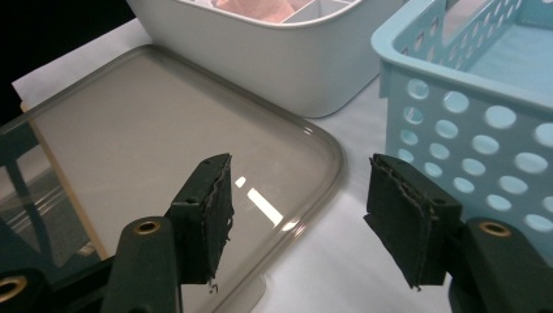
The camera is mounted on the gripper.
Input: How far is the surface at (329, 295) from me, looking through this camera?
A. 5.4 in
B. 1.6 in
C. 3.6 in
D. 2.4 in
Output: A
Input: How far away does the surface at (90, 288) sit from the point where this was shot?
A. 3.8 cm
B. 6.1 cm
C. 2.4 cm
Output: B
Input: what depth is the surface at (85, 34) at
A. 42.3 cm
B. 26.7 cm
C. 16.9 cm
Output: A
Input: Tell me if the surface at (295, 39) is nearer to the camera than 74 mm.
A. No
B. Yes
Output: A
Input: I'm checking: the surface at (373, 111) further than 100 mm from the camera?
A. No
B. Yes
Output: B
